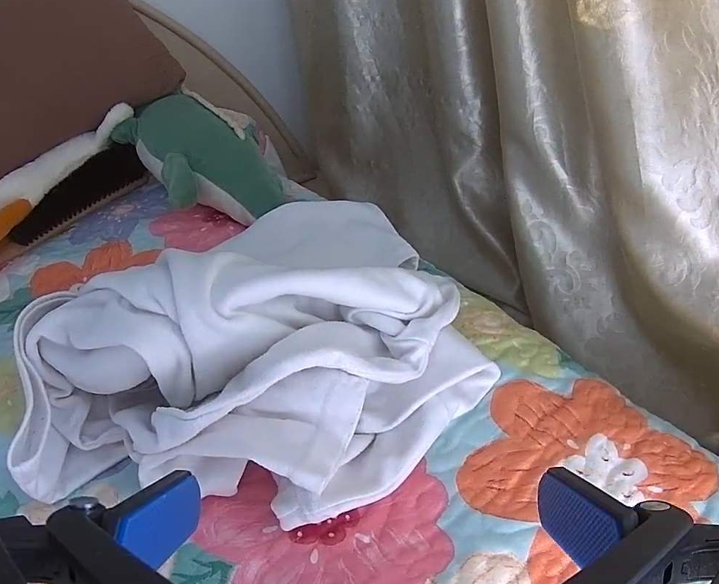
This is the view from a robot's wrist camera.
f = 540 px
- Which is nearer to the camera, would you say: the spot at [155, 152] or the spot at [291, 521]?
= spot at [291, 521]
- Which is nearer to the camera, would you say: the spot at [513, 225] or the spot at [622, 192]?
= spot at [622, 192]
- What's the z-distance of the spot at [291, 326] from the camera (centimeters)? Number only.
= 34.0
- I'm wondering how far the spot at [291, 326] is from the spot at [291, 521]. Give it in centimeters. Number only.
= 12.0
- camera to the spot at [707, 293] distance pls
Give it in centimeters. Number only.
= 36.7
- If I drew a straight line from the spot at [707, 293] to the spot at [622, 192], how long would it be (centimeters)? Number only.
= 11.1
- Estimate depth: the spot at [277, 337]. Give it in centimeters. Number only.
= 33.0
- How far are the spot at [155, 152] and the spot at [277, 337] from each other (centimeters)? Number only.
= 38.3
